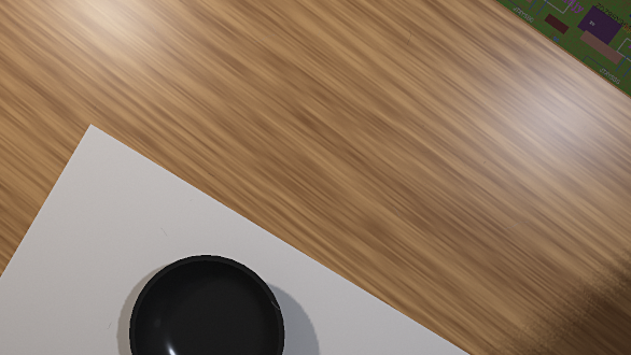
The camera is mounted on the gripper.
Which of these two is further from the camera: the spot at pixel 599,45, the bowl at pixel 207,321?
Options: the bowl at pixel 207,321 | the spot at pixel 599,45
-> the spot at pixel 599,45
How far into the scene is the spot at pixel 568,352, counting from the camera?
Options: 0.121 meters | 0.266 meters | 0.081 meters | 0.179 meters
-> 0.266 meters
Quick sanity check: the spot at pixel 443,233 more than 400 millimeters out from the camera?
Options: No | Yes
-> No
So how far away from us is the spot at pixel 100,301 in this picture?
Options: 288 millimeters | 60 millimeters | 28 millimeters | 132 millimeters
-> 288 millimeters
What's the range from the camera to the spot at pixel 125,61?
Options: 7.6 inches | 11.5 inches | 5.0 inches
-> 11.5 inches
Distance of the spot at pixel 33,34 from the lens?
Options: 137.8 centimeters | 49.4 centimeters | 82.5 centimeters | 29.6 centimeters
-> 29.6 centimeters
